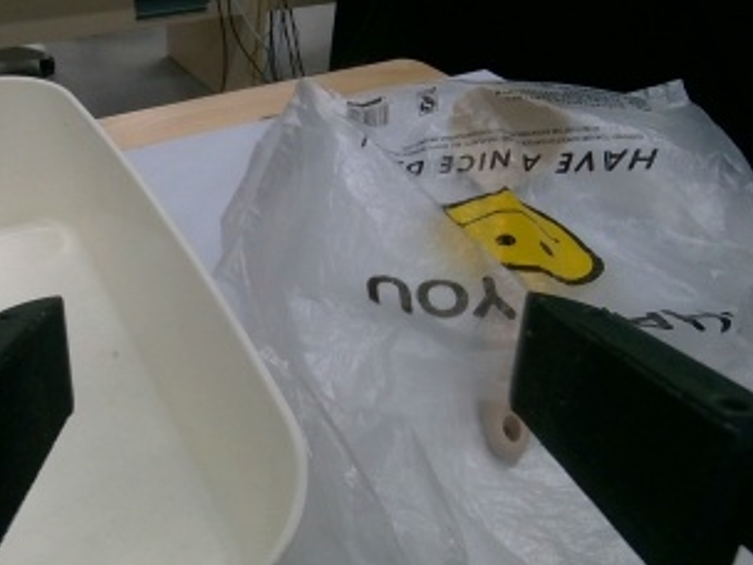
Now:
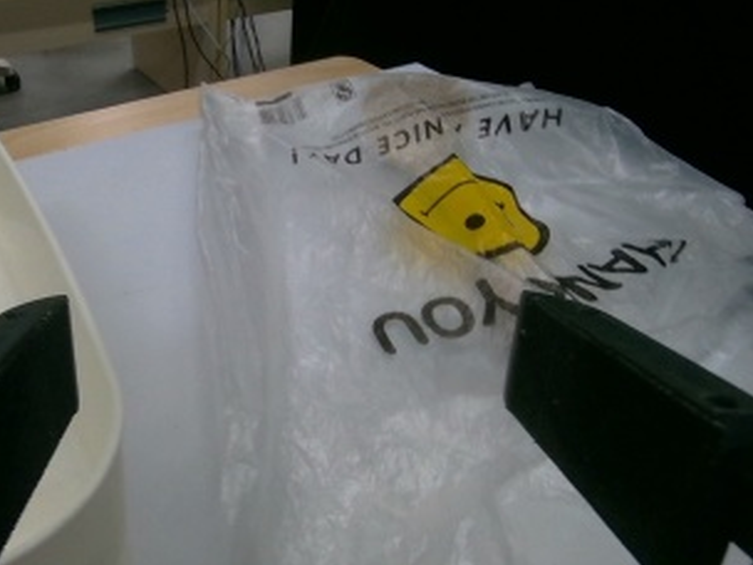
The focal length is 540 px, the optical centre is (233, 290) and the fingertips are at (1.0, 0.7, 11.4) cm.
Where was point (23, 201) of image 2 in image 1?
[146, 203]
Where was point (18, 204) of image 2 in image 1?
[136, 205]
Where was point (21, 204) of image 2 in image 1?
[141, 206]
